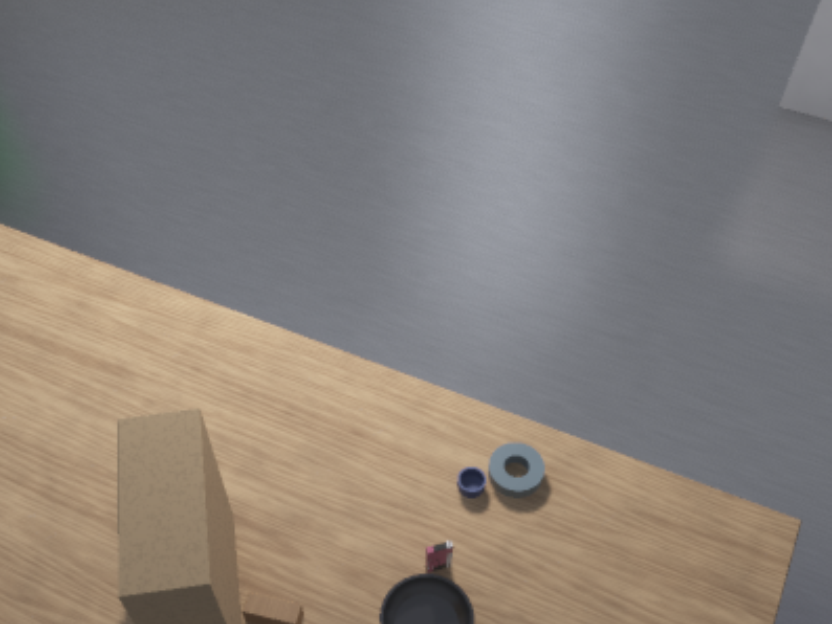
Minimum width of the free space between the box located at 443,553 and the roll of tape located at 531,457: 112 mm
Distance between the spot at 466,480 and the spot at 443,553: 129 mm
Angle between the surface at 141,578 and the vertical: 90°
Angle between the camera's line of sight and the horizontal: 52°
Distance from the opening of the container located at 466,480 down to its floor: 16 mm
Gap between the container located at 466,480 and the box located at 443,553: 87 mm
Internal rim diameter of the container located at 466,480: 30 mm
